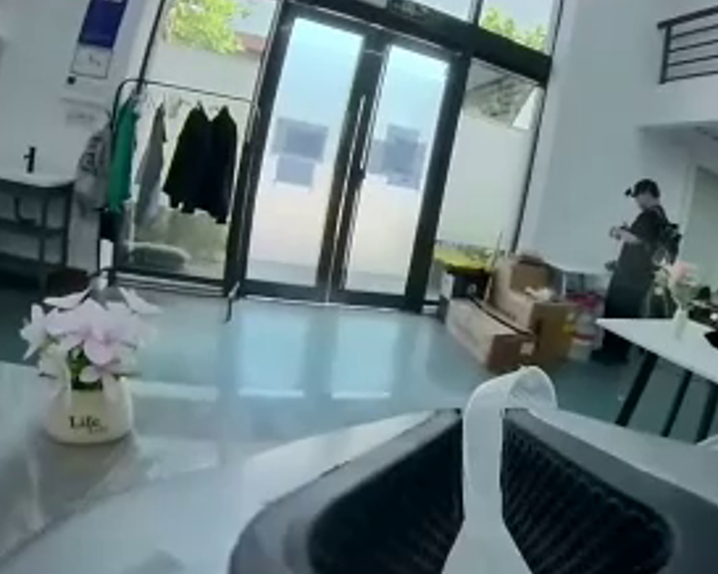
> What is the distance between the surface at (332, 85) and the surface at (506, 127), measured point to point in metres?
1.65 metres
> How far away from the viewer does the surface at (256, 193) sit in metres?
3.18 metres
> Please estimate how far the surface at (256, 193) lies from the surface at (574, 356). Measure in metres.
2.91 metres
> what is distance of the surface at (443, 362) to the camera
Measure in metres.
2.76 metres
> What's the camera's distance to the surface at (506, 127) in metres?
3.36 metres
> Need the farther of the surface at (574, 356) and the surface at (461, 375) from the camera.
The surface at (574, 356)
